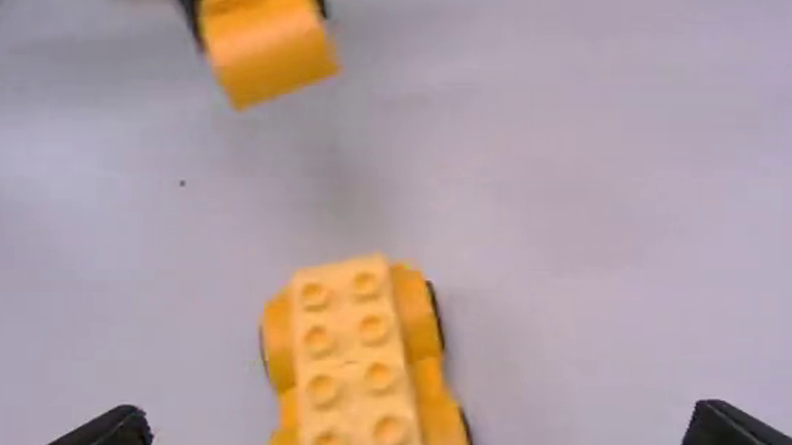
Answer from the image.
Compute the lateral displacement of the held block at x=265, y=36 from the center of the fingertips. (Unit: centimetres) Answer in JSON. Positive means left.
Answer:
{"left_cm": 4.2}
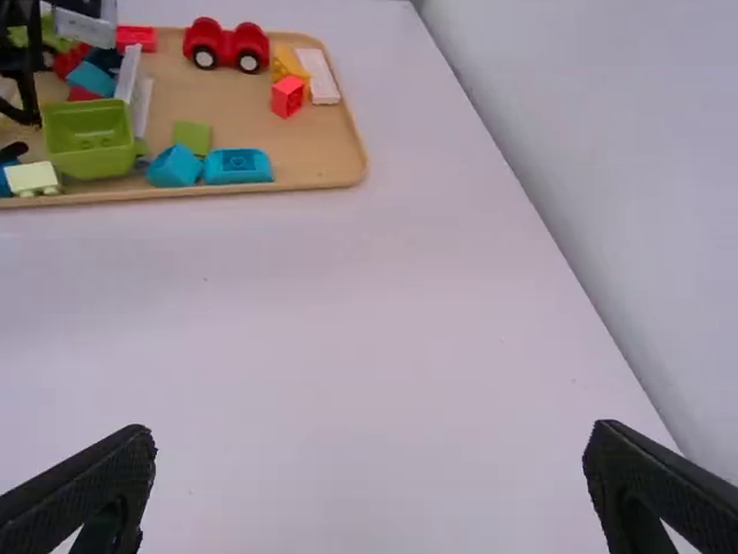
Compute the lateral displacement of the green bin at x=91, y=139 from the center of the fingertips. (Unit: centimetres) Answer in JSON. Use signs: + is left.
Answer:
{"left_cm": 25.2}
